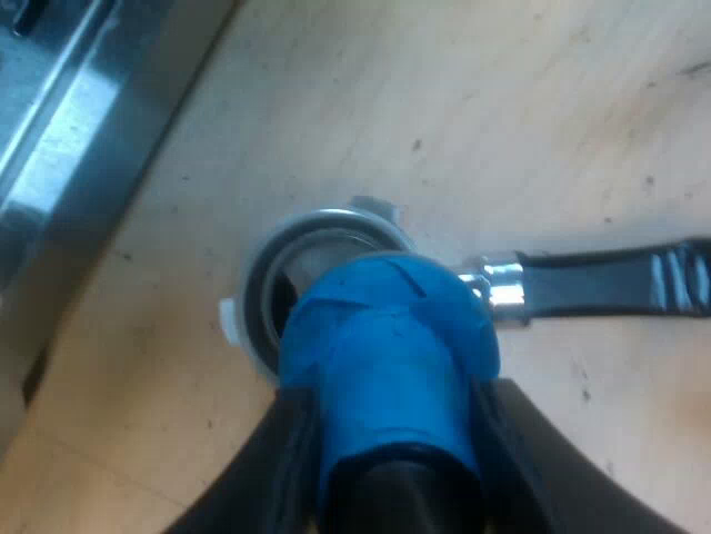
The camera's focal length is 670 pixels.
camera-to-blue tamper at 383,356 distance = 4.8 inches
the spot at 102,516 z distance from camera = 9.0 inches
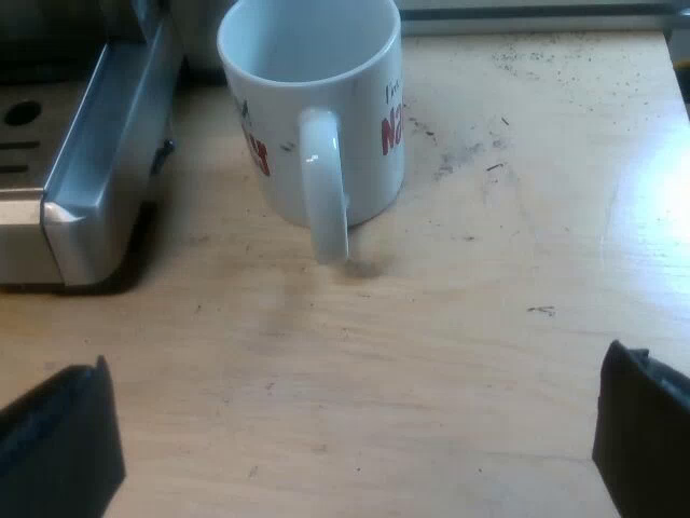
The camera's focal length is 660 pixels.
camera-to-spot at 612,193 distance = 13.5 inches
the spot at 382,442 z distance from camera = 10.9 inches
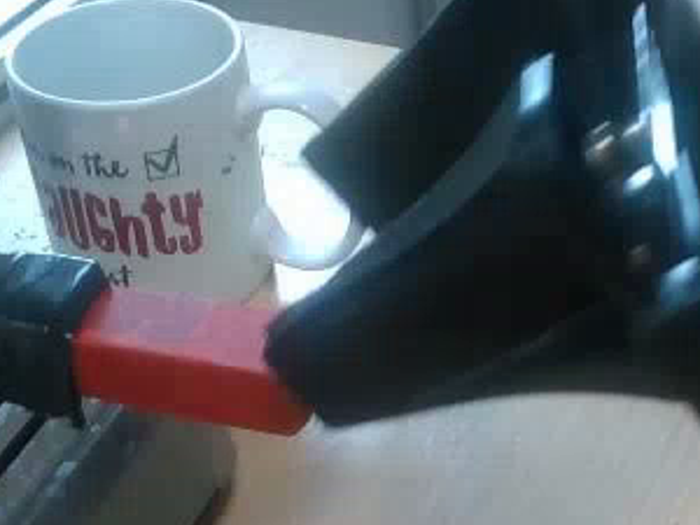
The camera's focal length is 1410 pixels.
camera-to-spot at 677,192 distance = 7.6 inches
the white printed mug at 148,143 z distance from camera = 19.1 inches
